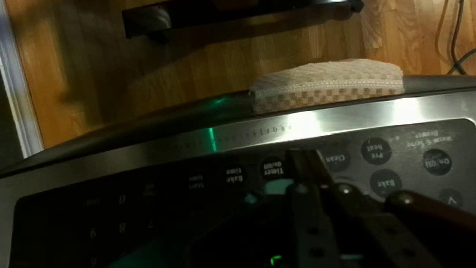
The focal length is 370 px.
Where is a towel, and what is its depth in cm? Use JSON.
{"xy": [330, 85], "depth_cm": 38.1}
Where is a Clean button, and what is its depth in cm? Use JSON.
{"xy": [335, 159], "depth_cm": 23.6}
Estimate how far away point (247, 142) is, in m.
0.25
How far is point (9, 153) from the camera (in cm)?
104.2
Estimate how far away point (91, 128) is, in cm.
116.3
